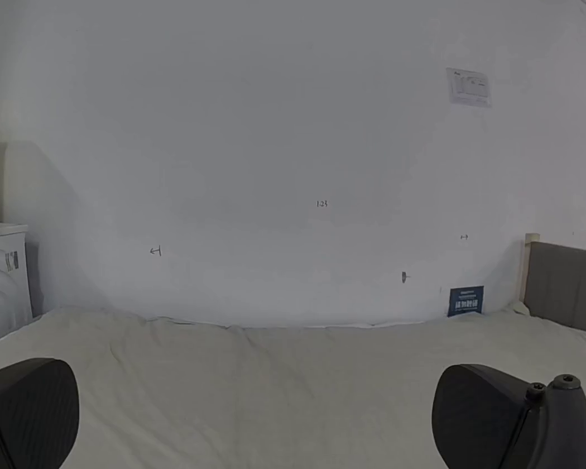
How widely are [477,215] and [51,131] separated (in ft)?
6.307

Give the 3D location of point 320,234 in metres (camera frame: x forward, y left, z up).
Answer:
(1.197, -0.104, -0.002)

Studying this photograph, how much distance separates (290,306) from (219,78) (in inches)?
36.85

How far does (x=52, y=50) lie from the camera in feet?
3.473

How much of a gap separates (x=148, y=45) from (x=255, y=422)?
139.8cm

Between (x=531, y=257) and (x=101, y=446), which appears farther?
(x=531, y=257)

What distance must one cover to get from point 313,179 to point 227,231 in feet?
1.235

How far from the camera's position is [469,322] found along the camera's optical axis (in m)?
1.133

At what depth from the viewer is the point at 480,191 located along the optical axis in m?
1.213

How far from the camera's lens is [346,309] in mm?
1227

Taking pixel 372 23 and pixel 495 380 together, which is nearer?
pixel 495 380

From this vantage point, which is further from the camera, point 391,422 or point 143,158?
point 143,158

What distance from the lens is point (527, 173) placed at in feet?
3.990

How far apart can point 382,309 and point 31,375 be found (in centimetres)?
128.0

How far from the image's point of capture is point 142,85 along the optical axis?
3.634ft

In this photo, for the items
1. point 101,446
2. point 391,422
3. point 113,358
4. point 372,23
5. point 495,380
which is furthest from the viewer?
point 372,23

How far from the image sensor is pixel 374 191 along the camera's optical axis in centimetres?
119.2

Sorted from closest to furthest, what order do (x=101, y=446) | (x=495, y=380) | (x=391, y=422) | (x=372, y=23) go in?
(x=495, y=380) < (x=101, y=446) < (x=391, y=422) < (x=372, y=23)

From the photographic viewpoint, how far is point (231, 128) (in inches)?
45.06

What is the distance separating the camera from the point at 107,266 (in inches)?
46.34

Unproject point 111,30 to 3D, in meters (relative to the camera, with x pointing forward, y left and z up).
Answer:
(1.068, 0.800, 0.910)

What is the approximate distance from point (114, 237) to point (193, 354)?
630 millimetres

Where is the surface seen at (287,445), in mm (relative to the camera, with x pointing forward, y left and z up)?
(529, 1, -405)
